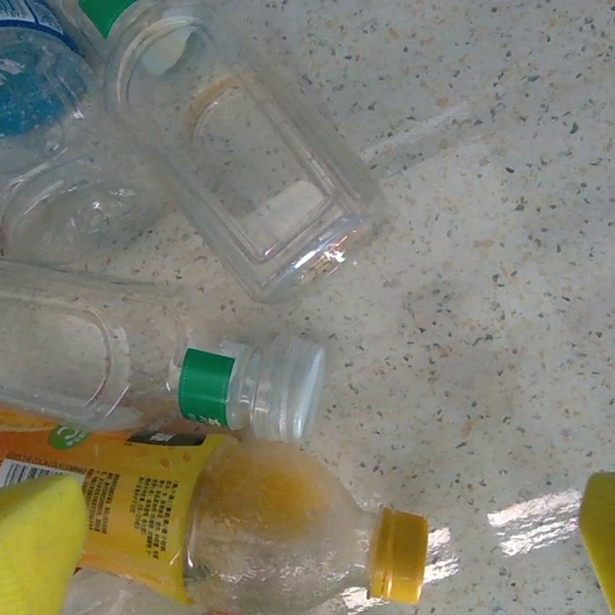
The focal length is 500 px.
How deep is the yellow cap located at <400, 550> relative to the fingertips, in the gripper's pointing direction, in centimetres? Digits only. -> 5.1
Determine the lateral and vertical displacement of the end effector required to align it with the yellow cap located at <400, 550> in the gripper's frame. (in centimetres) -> right 2.5, down 7.9
